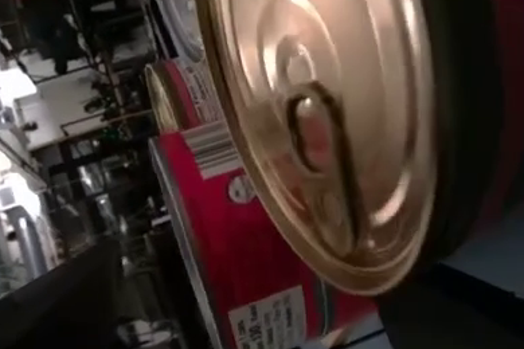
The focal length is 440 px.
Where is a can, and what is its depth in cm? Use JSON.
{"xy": [269, 306], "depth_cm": 11.5}
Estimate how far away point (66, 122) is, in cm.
563.4
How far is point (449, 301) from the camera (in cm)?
7.5
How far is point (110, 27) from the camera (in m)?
4.649
